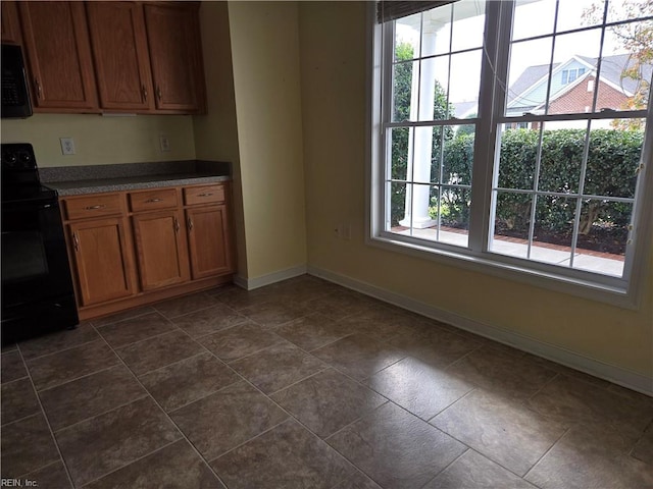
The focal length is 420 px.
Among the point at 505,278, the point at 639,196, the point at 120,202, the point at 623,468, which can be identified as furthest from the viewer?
the point at 120,202

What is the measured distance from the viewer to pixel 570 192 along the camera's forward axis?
83.1 inches

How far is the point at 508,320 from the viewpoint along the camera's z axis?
241 centimetres

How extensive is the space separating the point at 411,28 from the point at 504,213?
1.31 meters

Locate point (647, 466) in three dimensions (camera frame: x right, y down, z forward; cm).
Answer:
(117, 81, 154)

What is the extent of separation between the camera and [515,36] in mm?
2191

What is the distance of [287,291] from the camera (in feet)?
11.0

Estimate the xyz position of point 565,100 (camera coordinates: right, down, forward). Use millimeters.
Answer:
(1173, -708, 2072)

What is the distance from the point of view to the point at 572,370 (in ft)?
7.09

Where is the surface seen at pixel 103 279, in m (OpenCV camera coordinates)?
(-1.49, 0.23, 2.82)

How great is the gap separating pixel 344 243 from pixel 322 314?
69 centimetres

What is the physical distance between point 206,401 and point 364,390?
2.45 feet

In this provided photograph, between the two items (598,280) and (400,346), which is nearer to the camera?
(598,280)

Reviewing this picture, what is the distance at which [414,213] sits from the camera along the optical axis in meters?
2.90

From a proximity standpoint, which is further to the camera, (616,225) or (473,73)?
(473,73)

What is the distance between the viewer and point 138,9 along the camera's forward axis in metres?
2.98

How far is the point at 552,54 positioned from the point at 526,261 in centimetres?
106

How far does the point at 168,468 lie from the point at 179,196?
1956 millimetres

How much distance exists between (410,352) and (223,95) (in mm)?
2267

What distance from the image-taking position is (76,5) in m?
2.74

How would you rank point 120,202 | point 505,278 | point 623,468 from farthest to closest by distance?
point 120,202, point 505,278, point 623,468

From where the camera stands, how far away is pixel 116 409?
75.9 inches

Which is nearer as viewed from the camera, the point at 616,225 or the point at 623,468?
the point at 623,468
